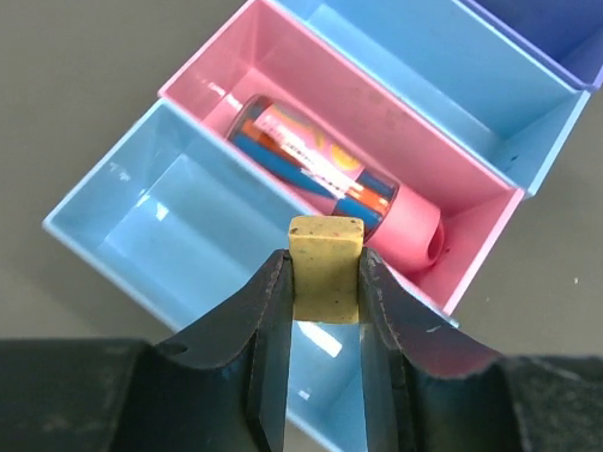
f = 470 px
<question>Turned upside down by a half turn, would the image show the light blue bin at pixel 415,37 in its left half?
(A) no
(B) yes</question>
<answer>(B)</answer>
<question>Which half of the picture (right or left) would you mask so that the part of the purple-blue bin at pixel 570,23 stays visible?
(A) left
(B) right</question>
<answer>(A)</answer>
